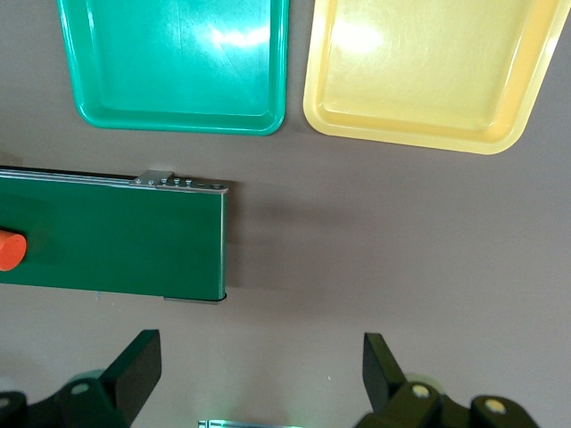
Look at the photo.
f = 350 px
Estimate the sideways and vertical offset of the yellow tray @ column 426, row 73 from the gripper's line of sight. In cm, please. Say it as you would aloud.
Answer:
right eighteen centimetres, up twenty centimetres
